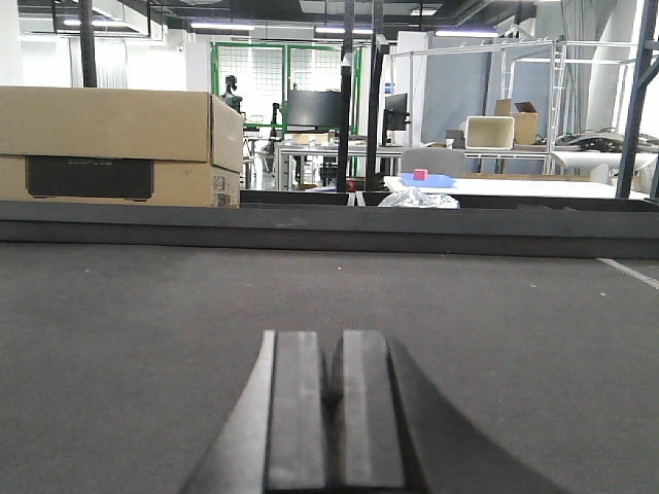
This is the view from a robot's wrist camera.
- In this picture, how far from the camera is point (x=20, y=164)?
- Close to 95.8 cm.
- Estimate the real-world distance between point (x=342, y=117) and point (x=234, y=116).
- Somewhere around 83.1 cm.
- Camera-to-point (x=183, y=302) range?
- The depth is 68.3 cm.
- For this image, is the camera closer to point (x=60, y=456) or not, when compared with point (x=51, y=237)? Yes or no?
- yes
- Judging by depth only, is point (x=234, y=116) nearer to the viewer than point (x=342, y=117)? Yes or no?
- yes
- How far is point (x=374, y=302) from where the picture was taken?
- It's 69.9 cm away.
